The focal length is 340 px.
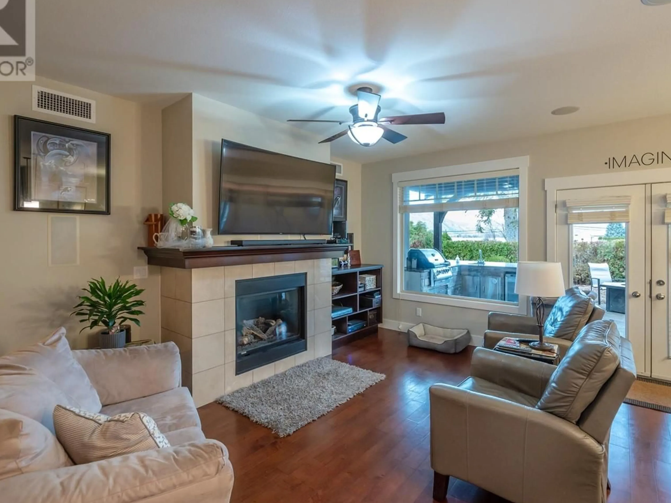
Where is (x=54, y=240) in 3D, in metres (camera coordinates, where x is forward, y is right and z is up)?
(2.75, -2.11, 0.09)

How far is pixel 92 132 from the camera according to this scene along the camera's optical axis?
2860mm

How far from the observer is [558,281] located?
2.32m

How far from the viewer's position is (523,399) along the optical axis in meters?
1.96

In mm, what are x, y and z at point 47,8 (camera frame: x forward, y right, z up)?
(1820, -1450, 1240)

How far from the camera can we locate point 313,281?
3848 millimetres

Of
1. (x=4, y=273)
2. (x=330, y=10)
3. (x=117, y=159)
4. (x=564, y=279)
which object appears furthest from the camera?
(x=564, y=279)

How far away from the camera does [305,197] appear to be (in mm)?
3743

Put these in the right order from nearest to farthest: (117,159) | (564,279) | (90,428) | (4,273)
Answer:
(90,428) → (4,273) → (117,159) → (564,279)

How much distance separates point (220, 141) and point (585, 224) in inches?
149

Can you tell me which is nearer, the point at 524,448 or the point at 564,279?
the point at 524,448

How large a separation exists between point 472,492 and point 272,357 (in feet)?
6.97

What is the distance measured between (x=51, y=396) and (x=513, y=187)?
436 centimetres

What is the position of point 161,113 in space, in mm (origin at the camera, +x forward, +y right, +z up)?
(3257, -1592, 1283)

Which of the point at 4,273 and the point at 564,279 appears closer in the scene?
the point at 4,273

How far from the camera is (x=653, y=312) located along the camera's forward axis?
309cm

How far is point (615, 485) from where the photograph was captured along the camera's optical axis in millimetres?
1793

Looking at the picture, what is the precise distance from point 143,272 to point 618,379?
11.3ft

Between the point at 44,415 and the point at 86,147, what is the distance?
2.22m

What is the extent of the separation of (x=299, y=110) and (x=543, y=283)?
2.56 m

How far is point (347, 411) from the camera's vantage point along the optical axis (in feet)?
8.84

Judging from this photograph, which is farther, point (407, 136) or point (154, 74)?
point (407, 136)

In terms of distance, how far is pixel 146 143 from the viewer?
3192 mm
